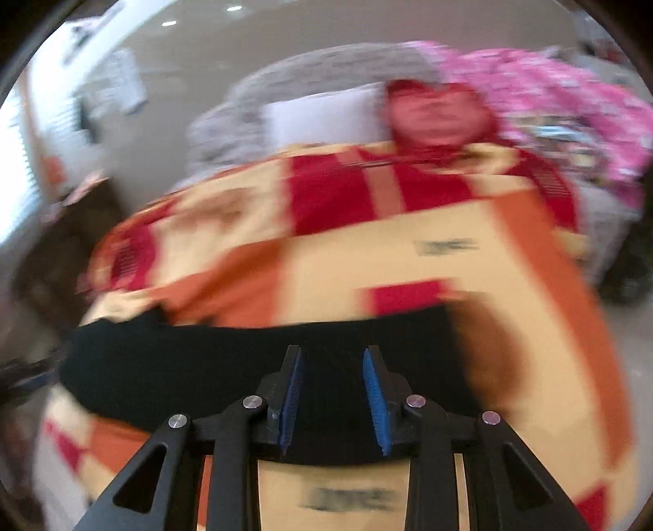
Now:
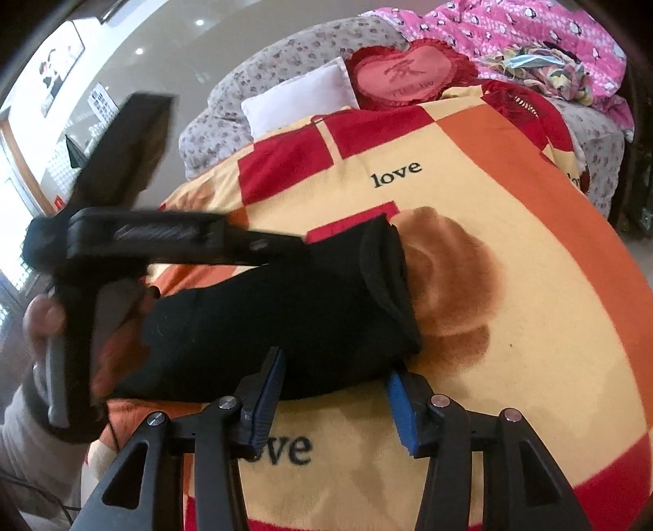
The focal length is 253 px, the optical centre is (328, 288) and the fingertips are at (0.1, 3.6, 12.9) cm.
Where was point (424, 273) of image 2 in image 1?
[469, 356]
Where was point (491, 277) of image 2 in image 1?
[516, 363]
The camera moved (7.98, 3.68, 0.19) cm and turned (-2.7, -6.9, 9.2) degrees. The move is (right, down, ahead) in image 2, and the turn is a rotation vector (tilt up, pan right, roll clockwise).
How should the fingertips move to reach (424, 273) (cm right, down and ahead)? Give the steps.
Same point in image 1: (469, 356)
Lens distortion: too large to triangulate
Depth by eye ≈ 15.0 cm
Right of the camera ≈ 6.0 cm
Down from the camera ≈ -0.9 cm
From the fingertips = (right, down, depth) - fingertips = (6.0, -0.9, 15.0) - (0.1, 3.6, 12.9) = (5.9, -4.5, 2.1) cm
Between the fingers? no
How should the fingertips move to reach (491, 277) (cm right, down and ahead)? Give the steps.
Same point in image 1: (516, 363)
Lens distortion: too large to triangulate
Depth by eye ≈ 12.5 cm
Right of the camera ≈ 9.5 cm
Down from the camera ≈ -0.6 cm
From the fingertips = (right, down, depth) - fingertips = (9.5, -0.6, 12.5) - (0.1, 3.6, 12.9) = (9.4, -4.2, -0.4) cm
Between the fingers? no
